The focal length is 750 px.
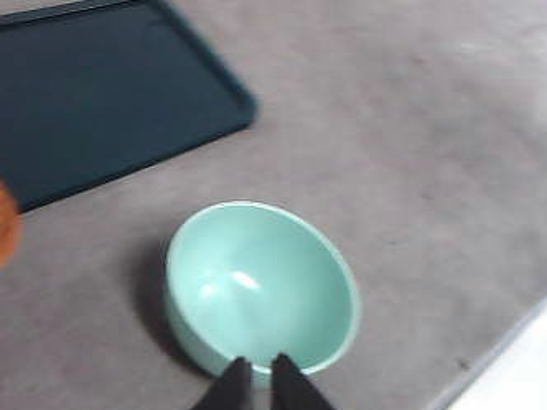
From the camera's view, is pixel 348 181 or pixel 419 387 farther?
pixel 348 181

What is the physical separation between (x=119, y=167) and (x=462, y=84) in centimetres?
41.7

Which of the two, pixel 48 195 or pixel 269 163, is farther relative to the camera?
pixel 269 163

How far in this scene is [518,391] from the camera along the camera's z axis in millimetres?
539

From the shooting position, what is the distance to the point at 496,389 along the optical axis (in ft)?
1.749

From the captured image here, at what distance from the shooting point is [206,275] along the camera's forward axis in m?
0.485

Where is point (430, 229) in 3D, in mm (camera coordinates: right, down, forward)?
(130, 20, 619)

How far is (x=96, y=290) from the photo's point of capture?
1.500 feet

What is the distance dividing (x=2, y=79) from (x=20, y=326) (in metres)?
0.197

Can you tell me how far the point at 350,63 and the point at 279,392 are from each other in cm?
64.7

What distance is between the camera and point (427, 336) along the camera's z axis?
54.2 centimetres

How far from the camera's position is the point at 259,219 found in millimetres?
494

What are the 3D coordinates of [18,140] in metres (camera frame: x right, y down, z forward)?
(-0.171, -0.043, 0.501)

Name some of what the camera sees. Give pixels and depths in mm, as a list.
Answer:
- black tray [73, 91]: 551 mm

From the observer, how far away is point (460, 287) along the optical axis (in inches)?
23.20

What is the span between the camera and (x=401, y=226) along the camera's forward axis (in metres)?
0.608

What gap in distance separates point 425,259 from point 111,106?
0.890 ft

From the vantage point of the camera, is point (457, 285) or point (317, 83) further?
point (317, 83)
